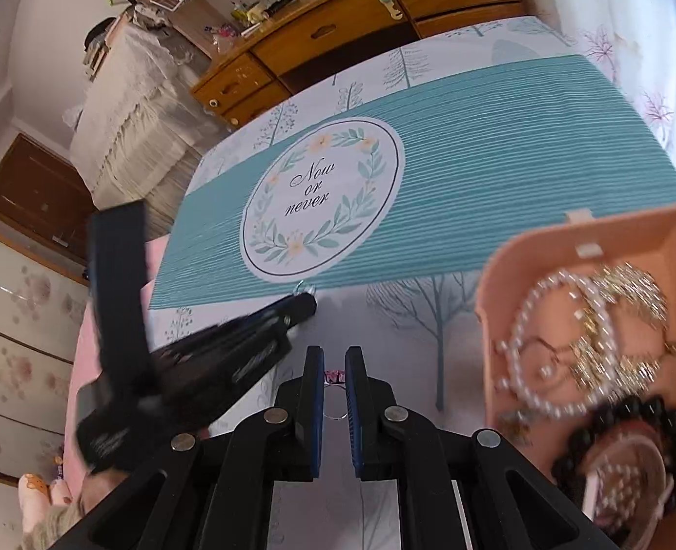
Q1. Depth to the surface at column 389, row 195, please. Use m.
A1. 0.239 metres

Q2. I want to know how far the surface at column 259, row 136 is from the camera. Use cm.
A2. 43.9 centimetres

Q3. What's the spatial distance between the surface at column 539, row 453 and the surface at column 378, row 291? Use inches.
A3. 5.9 inches

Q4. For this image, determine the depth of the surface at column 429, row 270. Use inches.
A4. 7.7 inches

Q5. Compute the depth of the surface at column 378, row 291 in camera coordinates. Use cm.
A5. 20.9 centimetres

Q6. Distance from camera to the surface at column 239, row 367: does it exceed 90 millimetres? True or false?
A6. true

